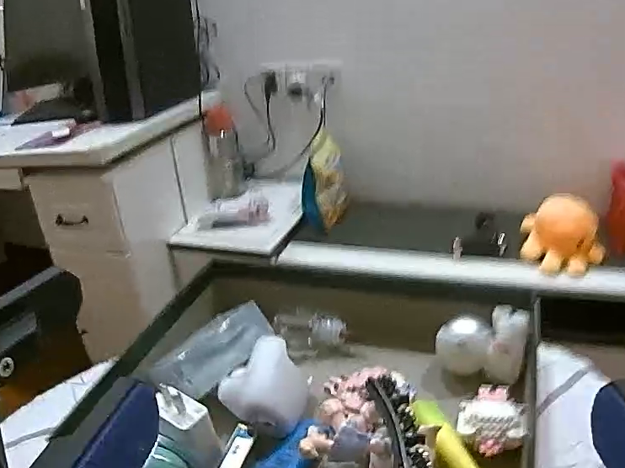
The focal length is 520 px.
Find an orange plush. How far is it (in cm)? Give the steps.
Location: (561, 231)
Opposite edges: (561, 268), (565, 195)
Span in the image = sqrt((565 - 561)^2 + (268 - 195)^2) = 73 px
Actual span ≈ 15.9 cm
Depth = focal length * actual span / span in the image = 520 * 15.9 / 73 = 113.3 cm
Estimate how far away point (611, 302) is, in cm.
102.5
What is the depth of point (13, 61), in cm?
139.2
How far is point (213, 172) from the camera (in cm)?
139.7
